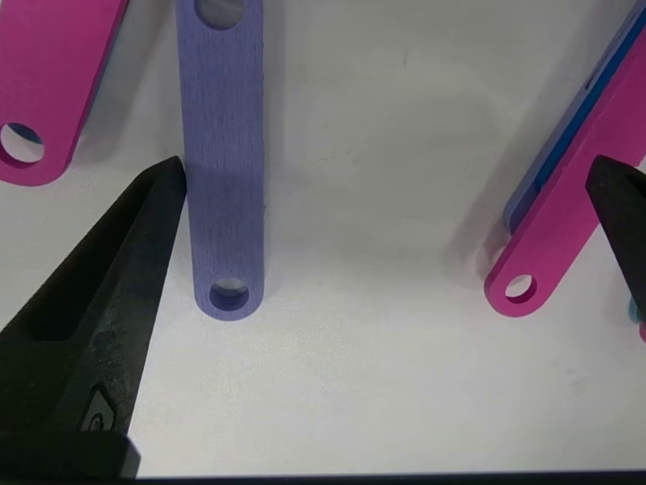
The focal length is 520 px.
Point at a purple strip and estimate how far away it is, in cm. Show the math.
Location: (220, 143)
Edges: (184, 142), (264, 141)
Apparent size = sqrt((264 - 184)^2 + (142 - 141)^2) = 80 px
Physical size: about 1.8 cm
Depth = focal length * physical size / apparent size = 520 * 1.8 / 80 = 11.7 cm
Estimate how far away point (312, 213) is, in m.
0.138
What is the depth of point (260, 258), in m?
0.132
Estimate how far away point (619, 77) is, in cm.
12.7
